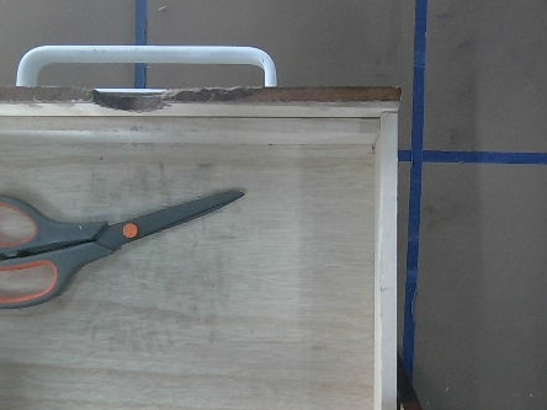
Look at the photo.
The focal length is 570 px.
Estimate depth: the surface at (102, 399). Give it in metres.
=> roughly 0.390 meters
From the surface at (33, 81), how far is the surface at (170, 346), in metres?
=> roughly 0.194 meters
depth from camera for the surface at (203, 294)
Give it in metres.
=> roughly 0.390 meters
